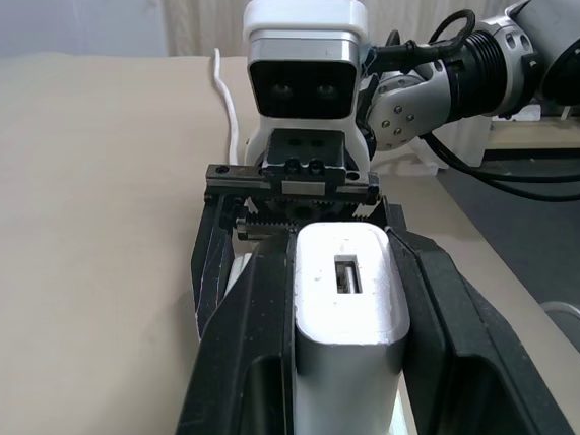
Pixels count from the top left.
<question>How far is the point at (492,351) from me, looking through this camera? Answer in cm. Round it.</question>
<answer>~6 cm.</answer>
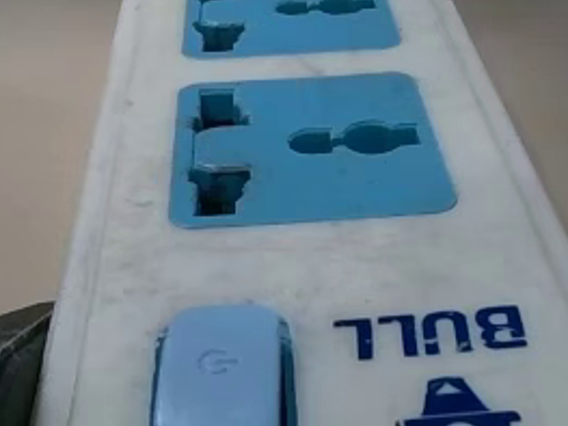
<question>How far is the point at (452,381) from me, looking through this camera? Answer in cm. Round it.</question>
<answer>~7 cm.</answer>
